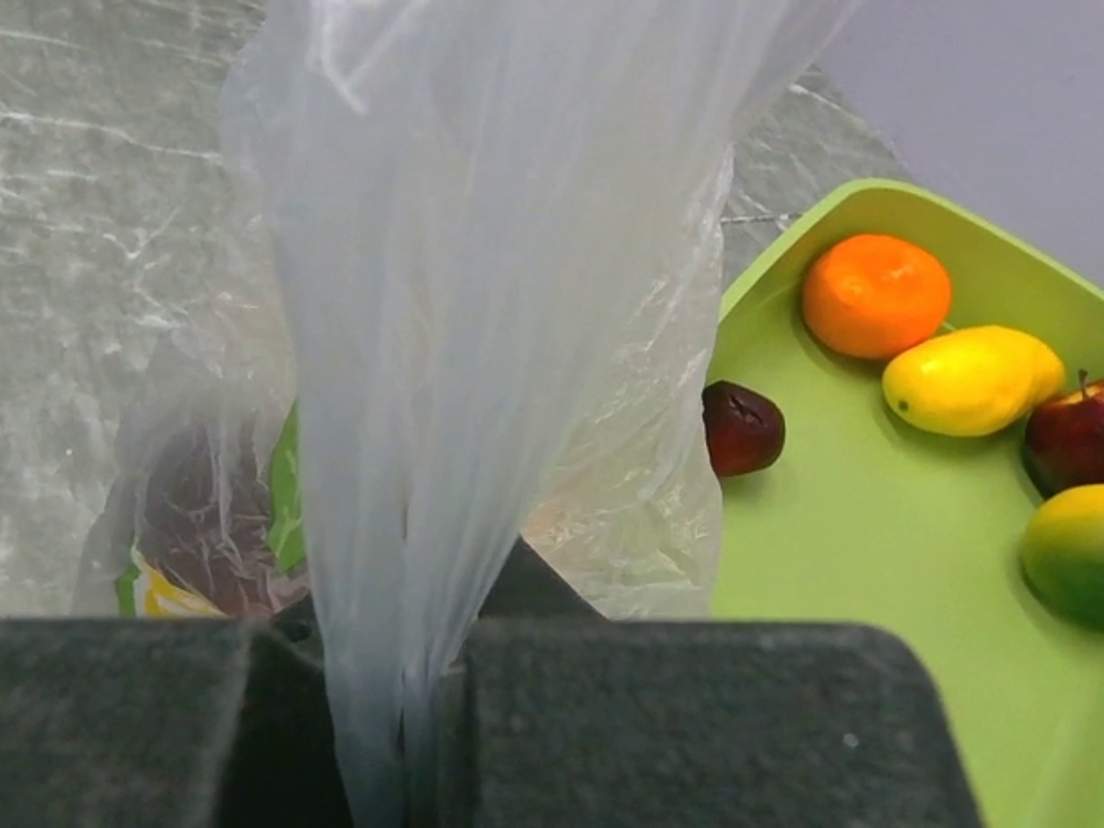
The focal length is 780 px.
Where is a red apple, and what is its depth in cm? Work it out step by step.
Position in the image: (741, 416)
Opposite edges: (739, 386), (751, 471)
Size in pixels = √((751 - 739)² + (471 - 386)²) = 86 px
Real size ≈ 4.3 cm
Depth = focal length · real size / size in pixels = 780 · 4.3 / 86 = 39.0 cm
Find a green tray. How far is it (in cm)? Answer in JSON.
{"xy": [873, 527], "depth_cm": 42.0}
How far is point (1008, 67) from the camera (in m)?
0.55
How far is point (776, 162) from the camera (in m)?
0.60
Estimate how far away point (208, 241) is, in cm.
44.3
